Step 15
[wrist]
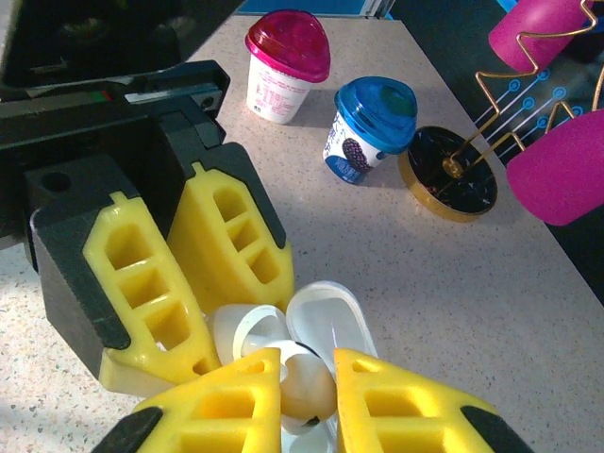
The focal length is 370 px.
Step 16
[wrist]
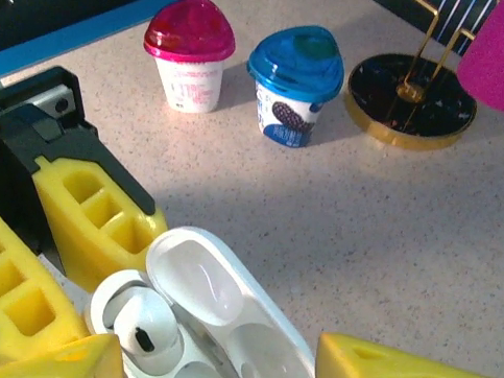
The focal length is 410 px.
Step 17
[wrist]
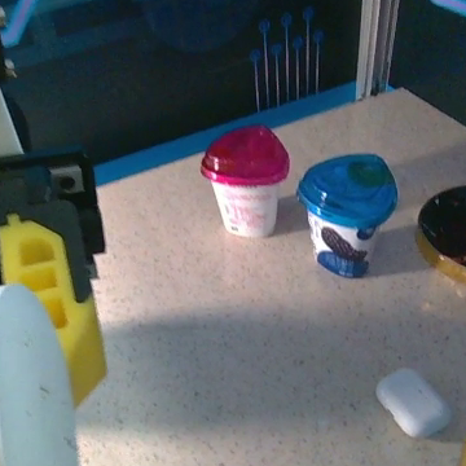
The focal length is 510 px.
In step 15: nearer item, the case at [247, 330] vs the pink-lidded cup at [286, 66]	The case.
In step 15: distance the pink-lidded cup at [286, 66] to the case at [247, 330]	360 mm.
